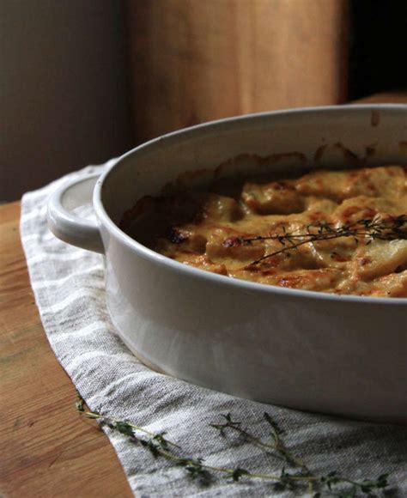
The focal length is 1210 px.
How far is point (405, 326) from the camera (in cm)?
67.4
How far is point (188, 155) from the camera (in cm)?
98.6
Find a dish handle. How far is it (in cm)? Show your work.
Position in the image: (72, 220)
Edges: (69, 180), (80, 246)
Span in pixels = √((80 − 69)² + (246 − 180)²) = 67 px
Physical span ≈ 4.6 cm
Depth = focal length × physical span / span in pixels = 1210 × 4.6 / 67 = 83.1 cm
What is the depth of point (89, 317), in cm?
85.9
